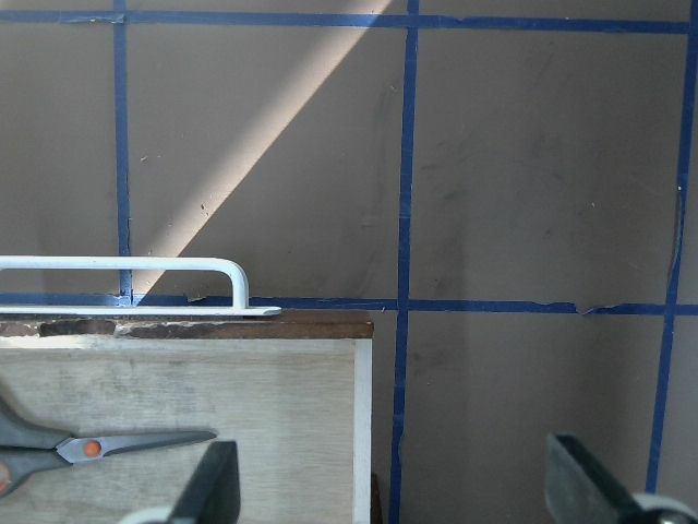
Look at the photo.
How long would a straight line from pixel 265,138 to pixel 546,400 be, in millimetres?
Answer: 336
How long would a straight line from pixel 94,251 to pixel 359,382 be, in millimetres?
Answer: 271
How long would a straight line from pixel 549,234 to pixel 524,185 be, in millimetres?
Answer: 48
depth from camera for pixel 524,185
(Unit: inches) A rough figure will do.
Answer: 17
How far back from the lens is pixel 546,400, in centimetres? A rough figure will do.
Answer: 45
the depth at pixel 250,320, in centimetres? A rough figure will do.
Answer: 28
